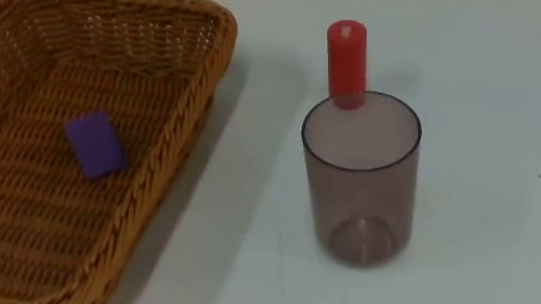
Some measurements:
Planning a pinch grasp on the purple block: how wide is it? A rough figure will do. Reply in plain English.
That'd be about 33 mm.
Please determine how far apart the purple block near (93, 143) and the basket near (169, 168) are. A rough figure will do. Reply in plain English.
75 mm
